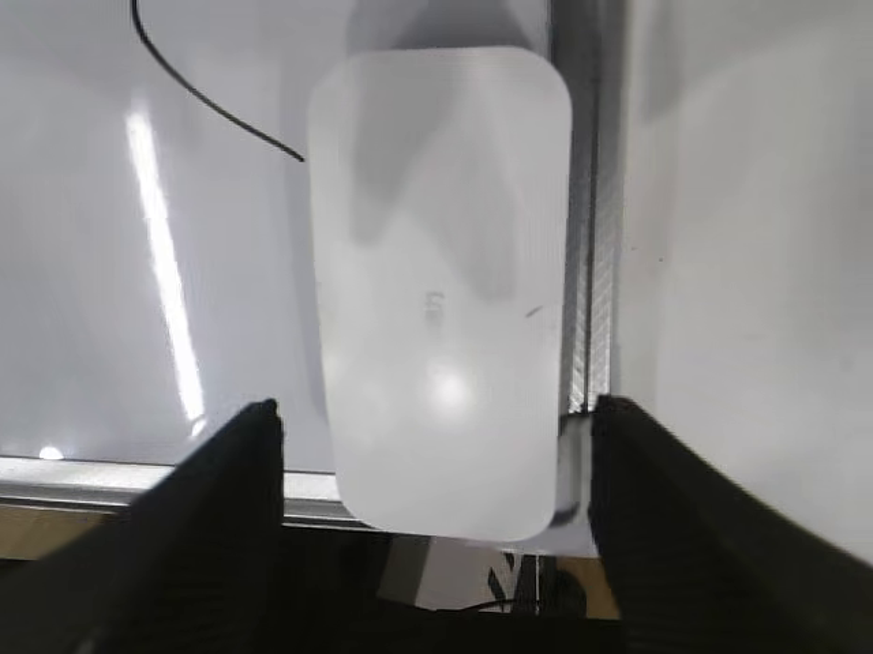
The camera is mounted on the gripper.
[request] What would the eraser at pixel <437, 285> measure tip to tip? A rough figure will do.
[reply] 13 cm
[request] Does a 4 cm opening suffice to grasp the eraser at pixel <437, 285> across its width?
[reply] No
